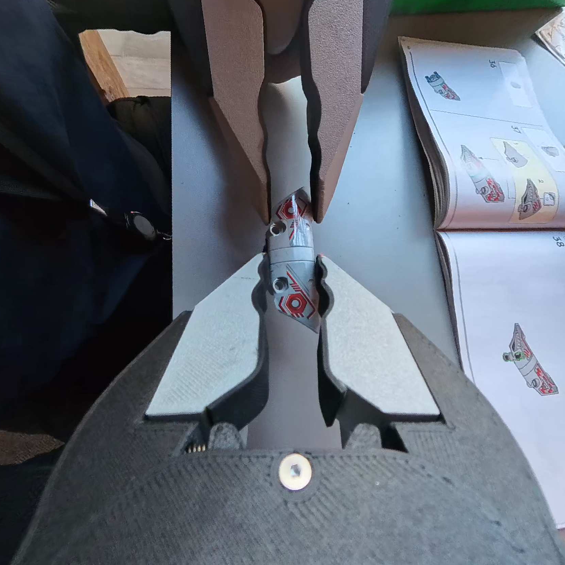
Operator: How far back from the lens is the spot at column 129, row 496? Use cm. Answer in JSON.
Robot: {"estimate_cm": 4.7}
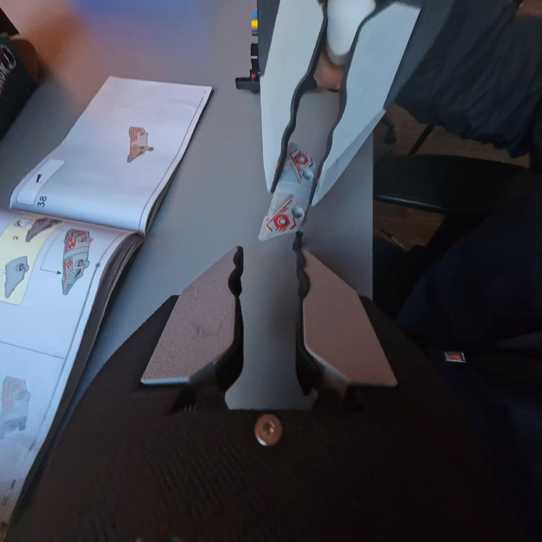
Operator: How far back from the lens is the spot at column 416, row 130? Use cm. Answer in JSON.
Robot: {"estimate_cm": 123.1}
